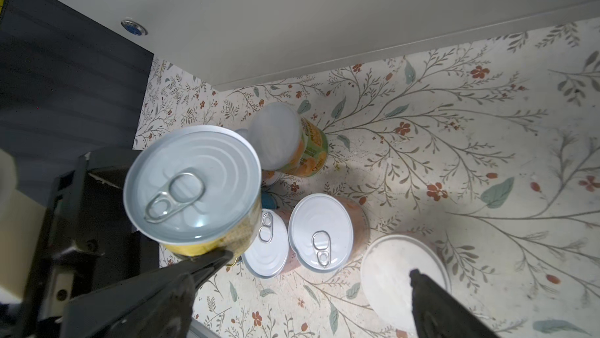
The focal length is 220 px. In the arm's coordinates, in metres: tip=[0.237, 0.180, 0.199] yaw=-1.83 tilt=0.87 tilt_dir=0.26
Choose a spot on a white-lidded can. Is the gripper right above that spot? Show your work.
White-lidded can: pixel (400, 276)
Going straight down, the gripper lands at: (369, 255)
Gap right in the picture: about 0.023 m
Gap up in the picture: about -0.013 m
Picture right, in the arm's axes = (cos(yaw), sin(yaw)) = (cos(-1.83), sin(-1.83)) = (-0.256, -0.967)
Picture up, in the arm's axes = (-sin(yaw), cos(yaw)) = (0.967, -0.256)
Move = gap right * picture right + gap up * picture up = 0.023 * (-0.256, -0.967) + (-0.013) * (0.967, -0.256) = (-0.018, -0.019) m
Goal = tip + move = (0.237, 0.180) + (-0.018, -0.019) = (0.219, 0.161) m
Distance to move = sqrt((-0.018)^2 + (-0.019)^2) = 0.026 m
Lined up (within 0.02 m)? 0.026 >= 0.02, so no
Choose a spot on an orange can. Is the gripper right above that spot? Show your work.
Orange can: pixel (321, 232)
Going straight down, the gripper lands at: (369, 255)
Gap right in the picture: about -0.051 m
Gap up in the picture: about 0.016 m
Picture right, in the arm's axes = (cos(yaw), sin(yaw)) = (cos(-1.83), sin(-1.83)) = (-0.256, -0.967)
Picture up, in the arm's axes = (-sin(yaw), cos(yaw)) = (0.967, -0.256)
Move = gap right * picture right + gap up * picture up = -0.051 * (-0.256, -0.967) + 0.016 * (0.967, -0.256) = (0.029, 0.045) m
Goal = tip + move = (0.237, 0.180) + (0.029, 0.045) = (0.266, 0.225) m
Distance to move = sqrt(0.029^2 + 0.045^2) = 0.054 m
Lined up (within 0.02 m)? 0.054 >= 0.02, so no
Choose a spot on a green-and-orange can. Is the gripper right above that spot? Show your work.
Green-and-orange can: pixel (290, 143)
Going straight down, the gripper lands at: (369, 255)
Gap right in the picture: about -0.073 m
Gap up in the picture: about 0.103 m
Picture right, in the arm's axes = (cos(yaw), sin(yaw)) = (cos(-1.83), sin(-1.83)) = (-0.256, -0.967)
Picture up, in the arm's axes = (-sin(yaw), cos(yaw)) = (0.967, -0.256)
Move = gap right * picture right + gap up * picture up = -0.073 * (-0.256, -0.967) + 0.103 * (0.967, -0.256) = (0.118, 0.044) m
Goal = tip + move = (0.237, 0.180) + (0.118, 0.044) = (0.355, 0.224) m
Distance to move = sqrt(0.118^2 + 0.044^2) = 0.126 m
Lined up (within 0.02 m)? 0.126 >= 0.02, so no
